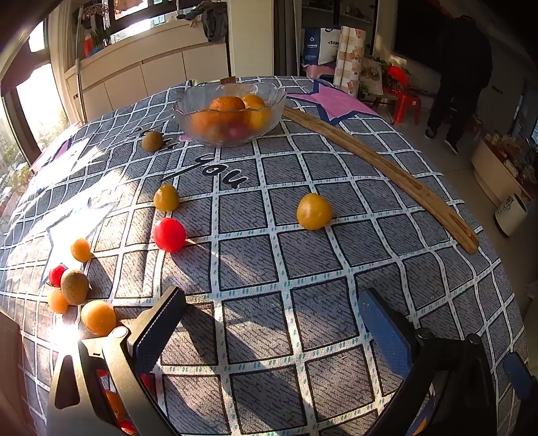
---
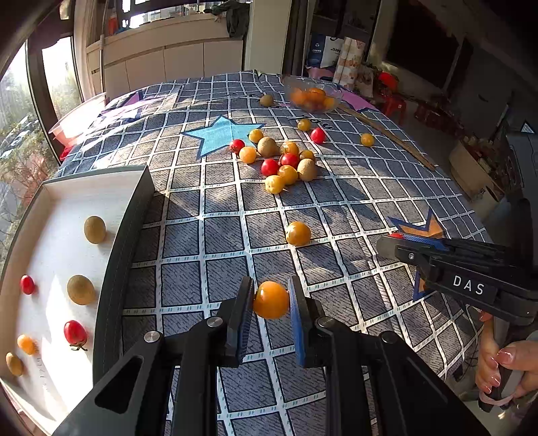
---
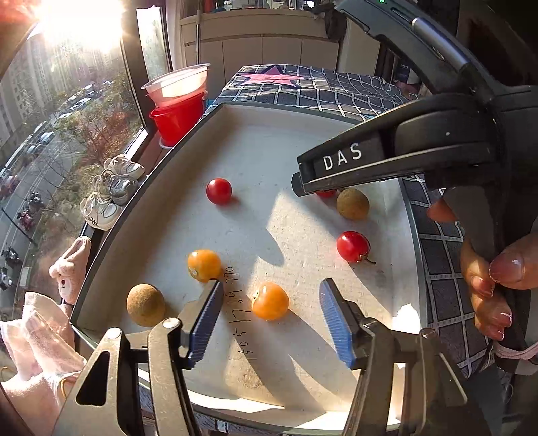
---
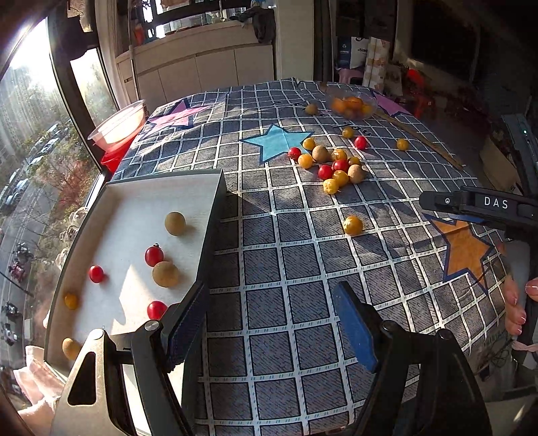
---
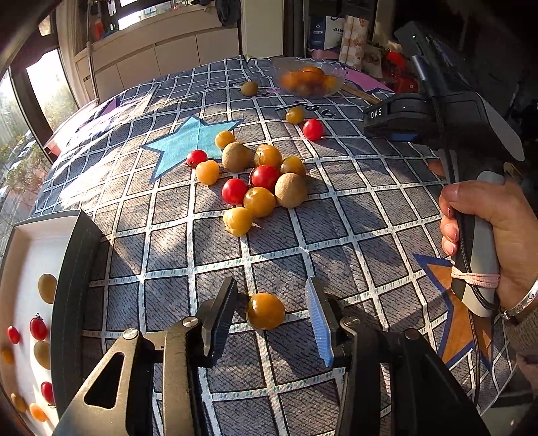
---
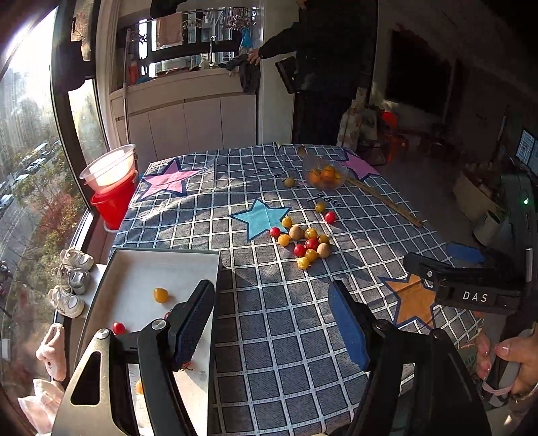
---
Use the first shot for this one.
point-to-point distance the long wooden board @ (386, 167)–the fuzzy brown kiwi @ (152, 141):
257 mm
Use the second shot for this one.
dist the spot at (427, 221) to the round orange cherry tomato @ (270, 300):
250 mm
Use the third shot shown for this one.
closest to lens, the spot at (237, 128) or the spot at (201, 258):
the spot at (201, 258)
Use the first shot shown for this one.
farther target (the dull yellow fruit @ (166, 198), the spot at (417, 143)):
the spot at (417, 143)
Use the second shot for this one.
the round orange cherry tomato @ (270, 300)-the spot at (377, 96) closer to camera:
the round orange cherry tomato @ (270, 300)
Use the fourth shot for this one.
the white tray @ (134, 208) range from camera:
256 mm
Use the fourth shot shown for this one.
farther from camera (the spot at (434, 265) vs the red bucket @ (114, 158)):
the red bucket @ (114, 158)
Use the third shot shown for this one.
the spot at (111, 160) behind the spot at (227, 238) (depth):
532 mm
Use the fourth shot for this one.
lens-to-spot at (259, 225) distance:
232 mm
